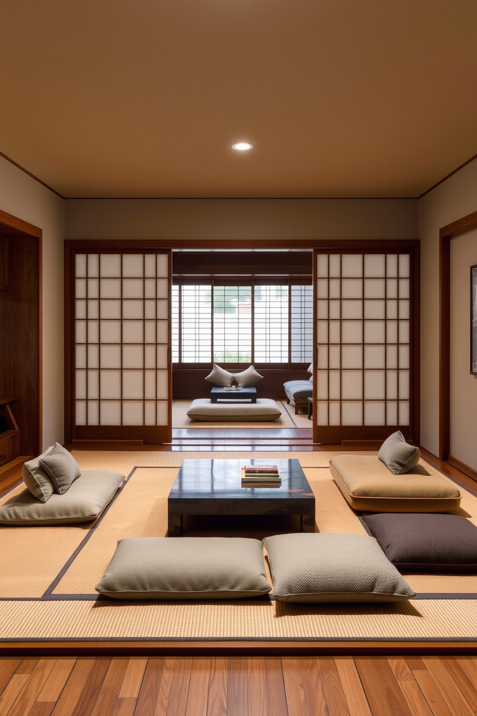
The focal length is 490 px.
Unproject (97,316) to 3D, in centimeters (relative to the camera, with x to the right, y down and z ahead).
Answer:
(-169, -50, 588)

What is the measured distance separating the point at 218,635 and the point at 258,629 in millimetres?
176

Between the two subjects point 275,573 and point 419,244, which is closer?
point 275,573

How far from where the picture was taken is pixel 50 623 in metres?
2.16

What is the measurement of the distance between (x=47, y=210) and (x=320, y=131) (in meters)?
3.02

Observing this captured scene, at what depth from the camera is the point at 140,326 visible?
5902mm

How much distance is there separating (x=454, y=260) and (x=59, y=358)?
440 centimetres

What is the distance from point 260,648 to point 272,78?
3047mm

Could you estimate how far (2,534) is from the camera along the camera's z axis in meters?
3.14

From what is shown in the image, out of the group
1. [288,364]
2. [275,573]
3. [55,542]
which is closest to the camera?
[275,573]

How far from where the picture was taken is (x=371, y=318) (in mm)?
5879

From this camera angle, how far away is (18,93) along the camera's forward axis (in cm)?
315

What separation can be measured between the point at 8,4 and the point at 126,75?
762 mm

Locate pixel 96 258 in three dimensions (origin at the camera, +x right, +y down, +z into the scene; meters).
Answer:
(-1.69, -1.18, 5.82)

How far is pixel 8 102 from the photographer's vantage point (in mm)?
3275

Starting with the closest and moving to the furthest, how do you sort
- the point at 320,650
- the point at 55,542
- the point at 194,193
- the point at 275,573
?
the point at 320,650
the point at 275,573
the point at 55,542
the point at 194,193

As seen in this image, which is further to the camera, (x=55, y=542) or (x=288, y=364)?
(x=288, y=364)

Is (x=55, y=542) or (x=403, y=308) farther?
(x=403, y=308)

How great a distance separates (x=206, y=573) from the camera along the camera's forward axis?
2320mm

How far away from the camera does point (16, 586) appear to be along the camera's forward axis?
2480 millimetres

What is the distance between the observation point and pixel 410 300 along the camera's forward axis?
19.0ft

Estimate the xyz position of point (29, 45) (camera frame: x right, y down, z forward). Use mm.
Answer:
(-1121, -1673, 2629)

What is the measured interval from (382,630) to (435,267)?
4.06m
